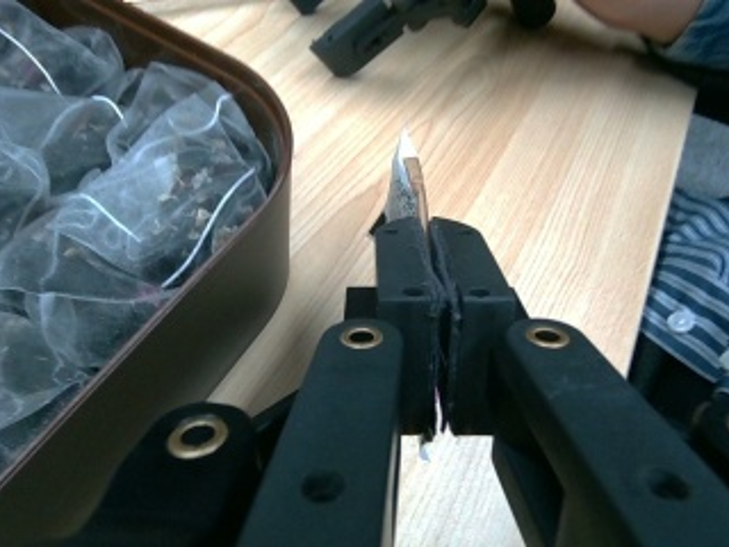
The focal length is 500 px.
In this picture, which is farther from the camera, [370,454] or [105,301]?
[105,301]

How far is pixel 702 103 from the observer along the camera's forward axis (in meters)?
0.306

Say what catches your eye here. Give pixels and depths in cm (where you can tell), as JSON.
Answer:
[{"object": "thin flat packet", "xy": [404, 190]}, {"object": "brown box", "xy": [238, 283], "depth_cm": 13.3}]

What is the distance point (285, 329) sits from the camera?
17.5 centimetres

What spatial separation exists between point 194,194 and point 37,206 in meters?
0.037

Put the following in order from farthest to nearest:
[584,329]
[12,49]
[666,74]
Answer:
[666,74] → [584,329] → [12,49]

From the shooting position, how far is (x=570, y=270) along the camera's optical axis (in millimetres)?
204

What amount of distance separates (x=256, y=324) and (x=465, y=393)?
0.095m

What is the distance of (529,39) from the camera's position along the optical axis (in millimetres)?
290

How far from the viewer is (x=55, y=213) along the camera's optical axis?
4.82 inches

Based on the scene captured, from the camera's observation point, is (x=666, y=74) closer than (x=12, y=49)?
No

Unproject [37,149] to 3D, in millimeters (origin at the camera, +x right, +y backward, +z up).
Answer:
(-87, -135, 33)

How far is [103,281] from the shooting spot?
11.7cm

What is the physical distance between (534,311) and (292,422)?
15.0 cm

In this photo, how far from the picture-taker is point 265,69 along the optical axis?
24.5cm

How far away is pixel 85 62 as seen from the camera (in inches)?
6.39

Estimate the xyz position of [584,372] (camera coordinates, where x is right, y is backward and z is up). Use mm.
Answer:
(30, -67, -14)

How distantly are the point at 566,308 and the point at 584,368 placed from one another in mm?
135
